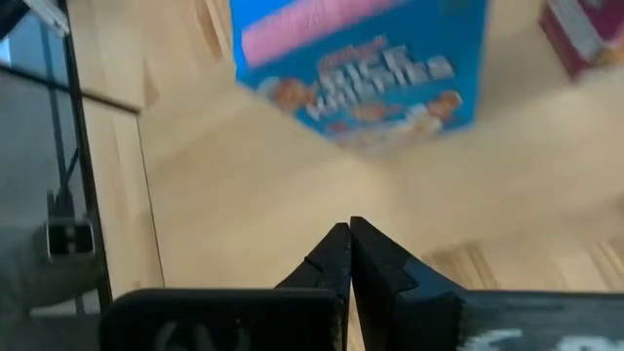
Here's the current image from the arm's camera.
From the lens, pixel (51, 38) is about 0.476 m away.
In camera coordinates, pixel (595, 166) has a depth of 0.153 m.
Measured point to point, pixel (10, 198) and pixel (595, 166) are 0.581 m apart.
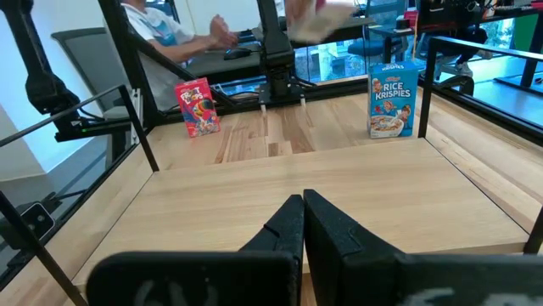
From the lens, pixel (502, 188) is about 0.343 m away.
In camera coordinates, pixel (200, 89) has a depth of 0.611 m.
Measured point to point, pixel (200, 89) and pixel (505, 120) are 0.588 m apart.
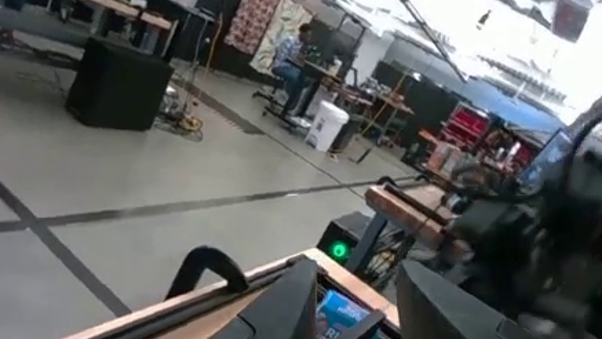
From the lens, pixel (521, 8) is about 4.391 m away.
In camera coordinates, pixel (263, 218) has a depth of 3.361 m.
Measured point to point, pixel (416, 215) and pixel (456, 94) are 3.802 m apart.
